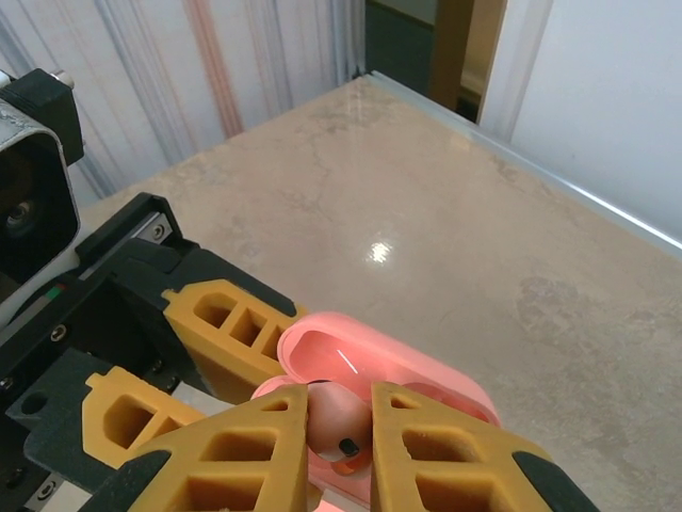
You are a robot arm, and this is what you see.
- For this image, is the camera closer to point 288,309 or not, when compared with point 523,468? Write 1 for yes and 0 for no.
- 0
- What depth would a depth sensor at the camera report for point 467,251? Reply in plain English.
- It's about 0.477 metres away.
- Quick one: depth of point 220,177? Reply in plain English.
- Roughly 0.588 metres from the viewpoint.
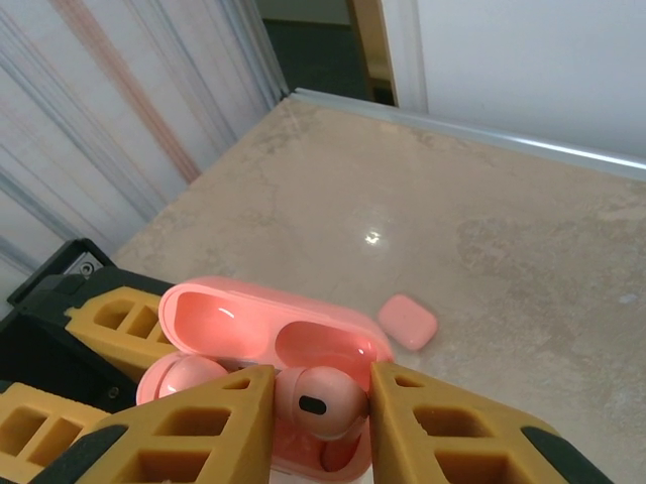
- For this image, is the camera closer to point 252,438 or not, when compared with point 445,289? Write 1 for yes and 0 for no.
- 1
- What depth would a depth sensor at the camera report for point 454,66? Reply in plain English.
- It's about 0.616 metres away.
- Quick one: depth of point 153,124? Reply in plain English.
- Roughly 0.684 metres from the viewpoint.
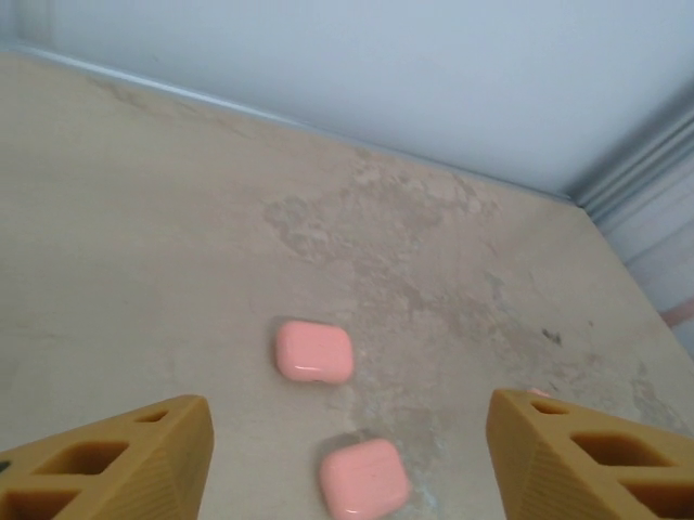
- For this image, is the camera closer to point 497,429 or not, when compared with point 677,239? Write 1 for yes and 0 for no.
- 1
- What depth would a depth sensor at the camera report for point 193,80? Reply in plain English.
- It's about 0.532 metres away.
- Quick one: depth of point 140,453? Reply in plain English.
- Roughly 0.066 metres from the viewpoint.
